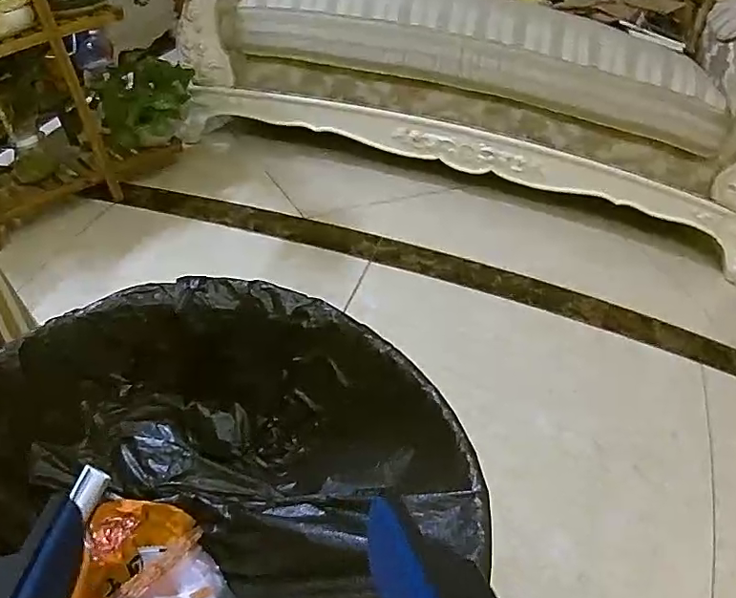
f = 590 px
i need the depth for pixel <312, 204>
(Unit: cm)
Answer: 144.0
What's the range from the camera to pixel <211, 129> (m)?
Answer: 1.717
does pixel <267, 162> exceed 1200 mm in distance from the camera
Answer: yes
